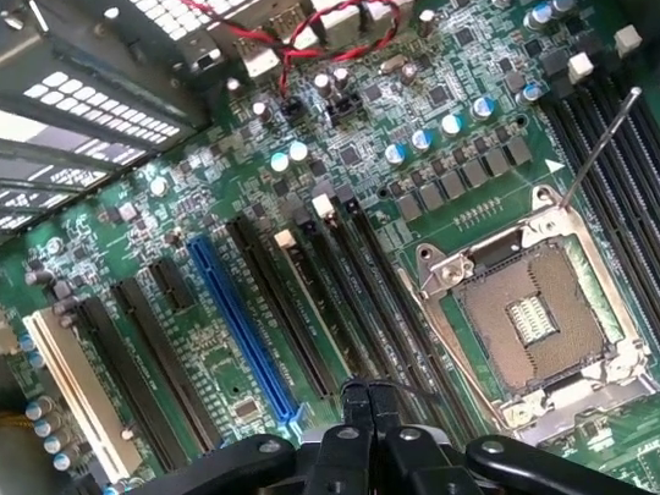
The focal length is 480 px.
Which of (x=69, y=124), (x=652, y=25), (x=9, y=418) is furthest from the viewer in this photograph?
(x=9, y=418)

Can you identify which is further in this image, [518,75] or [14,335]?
[14,335]

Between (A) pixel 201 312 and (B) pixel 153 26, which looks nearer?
(B) pixel 153 26

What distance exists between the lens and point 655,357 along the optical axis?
0.681 feet

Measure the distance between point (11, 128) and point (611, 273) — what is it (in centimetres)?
23.1

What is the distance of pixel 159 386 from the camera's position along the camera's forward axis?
0.225 metres

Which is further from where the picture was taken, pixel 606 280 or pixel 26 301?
pixel 26 301

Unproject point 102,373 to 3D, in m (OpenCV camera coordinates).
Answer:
(-0.109, 0.060, 0.227)

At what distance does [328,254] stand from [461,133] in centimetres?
7.8

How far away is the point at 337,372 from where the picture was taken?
218 mm

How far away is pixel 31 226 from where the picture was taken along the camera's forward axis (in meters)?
0.228

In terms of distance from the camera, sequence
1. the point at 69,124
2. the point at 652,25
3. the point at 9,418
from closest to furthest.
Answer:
the point at 69,124 < the point at 652,25 < the point at 9,418

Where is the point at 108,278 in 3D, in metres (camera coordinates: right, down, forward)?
(-0.104, 0.014, 0.224)

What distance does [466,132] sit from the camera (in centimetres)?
20.9

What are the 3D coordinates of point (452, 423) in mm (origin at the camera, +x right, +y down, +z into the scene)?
(55, 79, 213)

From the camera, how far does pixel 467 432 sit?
212mm

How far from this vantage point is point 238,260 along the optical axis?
0.219 meters

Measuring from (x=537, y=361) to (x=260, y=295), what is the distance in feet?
0.414

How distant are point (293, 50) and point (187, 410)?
164 mm

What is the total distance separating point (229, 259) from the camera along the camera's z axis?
0.220 m

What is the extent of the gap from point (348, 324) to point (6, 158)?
14.3cm

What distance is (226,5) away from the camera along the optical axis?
0.563 feet
